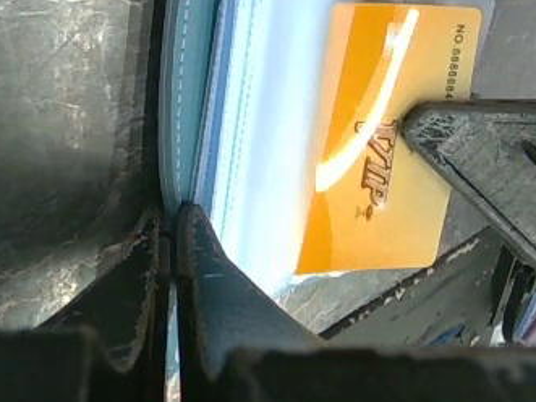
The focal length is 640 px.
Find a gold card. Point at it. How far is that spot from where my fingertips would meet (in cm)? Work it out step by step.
Where the fingertips would meet: at (174, 225), depth ≈ 14.9 cm
Gold card: at (379, 200), depth ≈ 19.6 cm
Ahead = object depth − fingertip depth = 19.6 − 14.9 = 4.7 cm
Right of the fingertips ≈ 6.3 cm
Down from the fingertips ≈ -0.1 cm
Straight-line distance = √(ahead² + right² + down²) = √(4.7² + 6.3² + (-0.1)²) = 7.9 cm
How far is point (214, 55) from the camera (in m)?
0.139
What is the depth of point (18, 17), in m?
0.111
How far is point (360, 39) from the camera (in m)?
0.173
